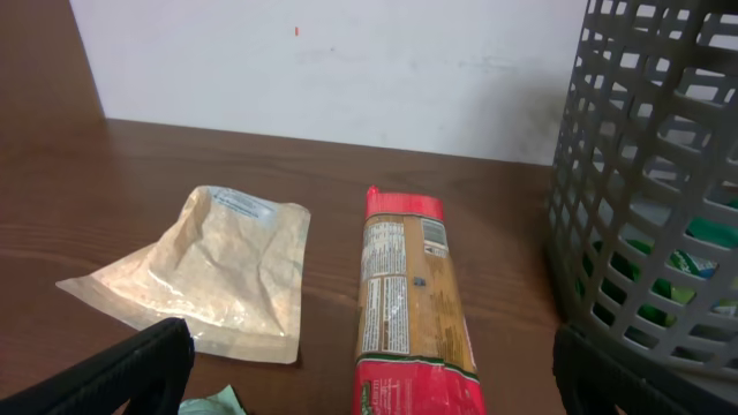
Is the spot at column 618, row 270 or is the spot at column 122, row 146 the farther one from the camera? The spot at column 122, row 146
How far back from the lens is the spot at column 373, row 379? Approximately 22.9 cm
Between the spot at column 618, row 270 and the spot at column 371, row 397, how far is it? Approximately 18.0 cm
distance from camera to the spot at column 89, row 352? Approximately 27.3 cm
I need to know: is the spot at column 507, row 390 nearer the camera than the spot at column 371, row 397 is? No
